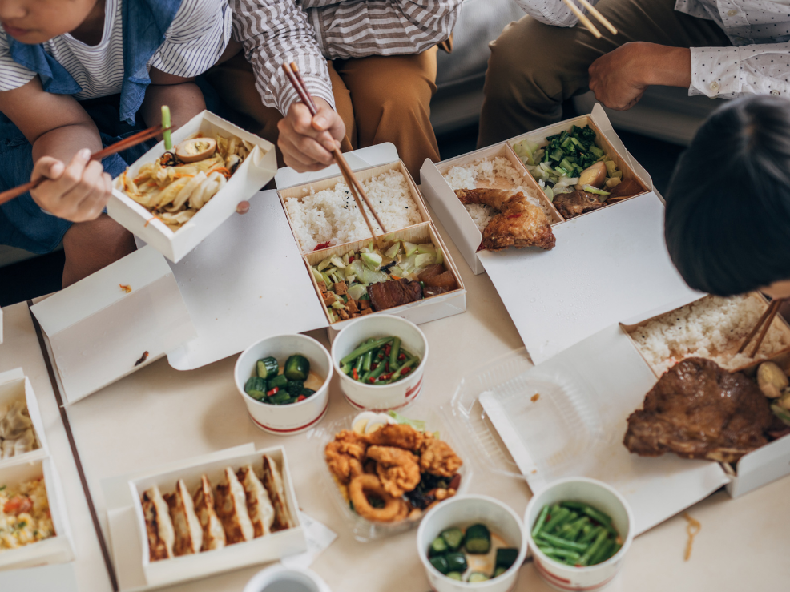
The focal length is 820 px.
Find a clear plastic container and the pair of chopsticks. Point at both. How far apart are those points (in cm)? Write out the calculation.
Clear plastic container: pixel (525, 417), depth ≈ 68.0 cm
Pair of chopsticks: pixel (94, 157), depth ≈ 69.9 cm
Offset in the image plane ≈ 42.4 cm
Depth offset = 69.9 − 68.0 = 1.9 cm
Distance = √(offset in the image plane² + depth offset²) = √(42.4² + 1.9²) = 42.4 cm
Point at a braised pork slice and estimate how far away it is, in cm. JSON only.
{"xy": [701, 414], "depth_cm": 63.7}
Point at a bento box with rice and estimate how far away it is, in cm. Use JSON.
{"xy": [542, 182], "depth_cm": 87.6}
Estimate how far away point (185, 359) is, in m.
0.728
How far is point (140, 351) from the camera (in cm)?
72.8
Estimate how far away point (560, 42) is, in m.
1.002
